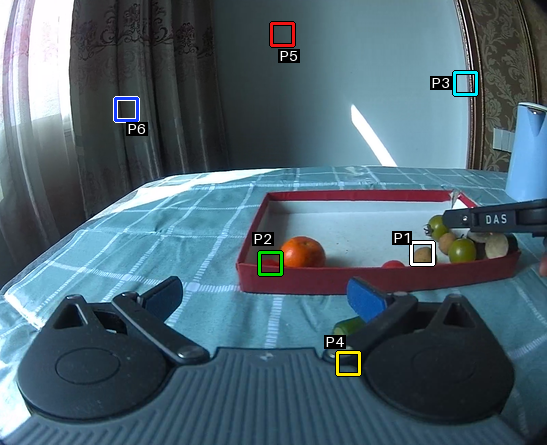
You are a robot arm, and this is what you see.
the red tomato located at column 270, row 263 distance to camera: 23 cm
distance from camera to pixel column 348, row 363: 6 cm
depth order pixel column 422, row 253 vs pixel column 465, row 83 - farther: Pixel column 465, row 83
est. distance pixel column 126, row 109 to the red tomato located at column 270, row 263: 83 cm
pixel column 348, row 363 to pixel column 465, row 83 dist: 119 cm
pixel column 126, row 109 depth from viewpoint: 75 cm
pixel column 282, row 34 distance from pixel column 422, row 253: 121 cm
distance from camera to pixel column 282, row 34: 100 cm
